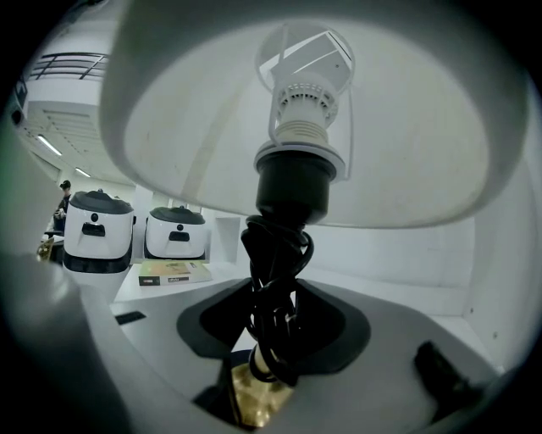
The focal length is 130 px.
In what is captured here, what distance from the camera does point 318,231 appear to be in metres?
0.49

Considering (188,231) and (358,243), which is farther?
(188,231)

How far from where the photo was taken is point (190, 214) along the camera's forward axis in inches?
40.93

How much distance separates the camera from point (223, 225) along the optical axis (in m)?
0.64

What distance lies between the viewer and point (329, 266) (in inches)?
17.09

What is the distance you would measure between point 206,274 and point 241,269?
0.14 m

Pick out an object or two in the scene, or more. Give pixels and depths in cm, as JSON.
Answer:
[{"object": "black socket", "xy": [293, 181], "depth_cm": 8.1}]

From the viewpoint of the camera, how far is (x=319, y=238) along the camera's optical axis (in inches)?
18.86

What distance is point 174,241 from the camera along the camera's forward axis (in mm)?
881

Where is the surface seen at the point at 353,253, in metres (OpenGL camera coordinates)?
(0.273, -0.126, -0.382)

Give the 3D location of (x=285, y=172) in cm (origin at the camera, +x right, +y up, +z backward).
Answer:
(0.9, 2.9, -8.3)

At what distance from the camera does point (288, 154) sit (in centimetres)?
8.5

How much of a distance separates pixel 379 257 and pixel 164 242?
129.7cm

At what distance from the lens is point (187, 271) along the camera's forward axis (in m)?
0.39

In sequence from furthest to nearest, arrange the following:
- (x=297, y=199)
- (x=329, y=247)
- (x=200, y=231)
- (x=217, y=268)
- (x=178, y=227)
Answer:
(x=200, y=231), (x=178, y=227), (x=217, y=268), (x=329, y=247), (x=297, y=199)

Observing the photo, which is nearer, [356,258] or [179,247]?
[356,258]

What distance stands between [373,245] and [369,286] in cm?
12.9

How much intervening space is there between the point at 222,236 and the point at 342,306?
66.6cm
